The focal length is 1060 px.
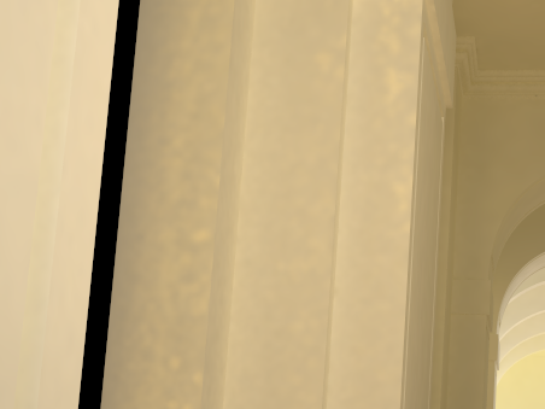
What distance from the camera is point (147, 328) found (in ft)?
13.3

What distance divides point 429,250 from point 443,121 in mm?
900

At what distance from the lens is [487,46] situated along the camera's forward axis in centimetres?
1247

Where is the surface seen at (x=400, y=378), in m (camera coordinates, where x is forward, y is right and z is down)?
(4.17, 0.51, 0.69)

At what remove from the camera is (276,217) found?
4359 millimetres

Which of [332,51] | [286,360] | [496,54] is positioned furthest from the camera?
[496,54]

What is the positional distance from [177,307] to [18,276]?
3.02 m

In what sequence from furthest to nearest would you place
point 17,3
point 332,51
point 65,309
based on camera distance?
1. point 332,51
2. point 65,309
3. point 17,3

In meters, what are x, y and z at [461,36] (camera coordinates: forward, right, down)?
(12.28, 2.17, -1.91)

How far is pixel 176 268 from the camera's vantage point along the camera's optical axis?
4078 mm

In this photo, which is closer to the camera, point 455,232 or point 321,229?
point 321,229

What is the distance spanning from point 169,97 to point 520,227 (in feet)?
45.1

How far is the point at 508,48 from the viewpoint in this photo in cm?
1248

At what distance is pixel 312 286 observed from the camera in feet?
13.9

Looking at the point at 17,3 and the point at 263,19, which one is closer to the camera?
the point at 17,3

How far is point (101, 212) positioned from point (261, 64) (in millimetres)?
1009

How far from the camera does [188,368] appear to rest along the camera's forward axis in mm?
3963

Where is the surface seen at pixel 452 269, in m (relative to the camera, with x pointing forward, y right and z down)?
(12.68, 2.18, 0.79)

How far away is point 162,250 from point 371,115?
108 centimetres

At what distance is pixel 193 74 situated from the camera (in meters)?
4.28

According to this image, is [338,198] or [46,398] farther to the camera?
[338,198]

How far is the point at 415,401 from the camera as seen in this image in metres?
4.70

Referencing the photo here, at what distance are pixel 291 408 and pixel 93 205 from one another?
120 inches
